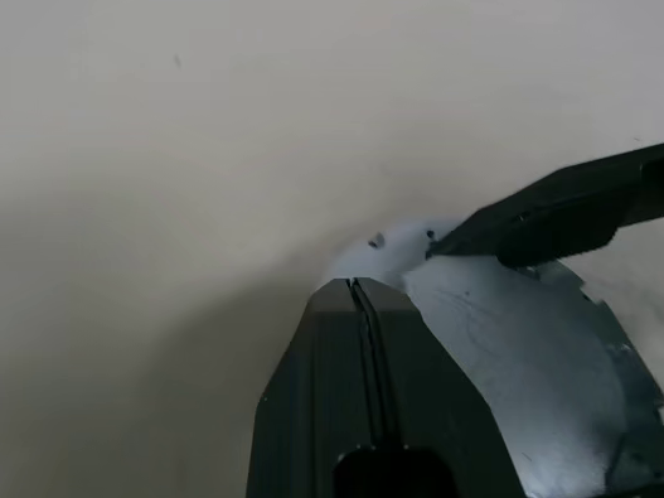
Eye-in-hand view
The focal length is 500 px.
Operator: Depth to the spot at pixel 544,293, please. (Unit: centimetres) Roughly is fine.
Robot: Estimated at 14 cm.
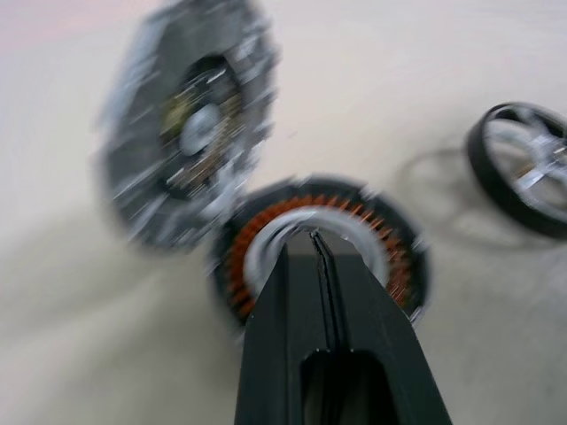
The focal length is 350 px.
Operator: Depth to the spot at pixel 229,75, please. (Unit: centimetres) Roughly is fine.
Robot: Estimated at 13 cm.
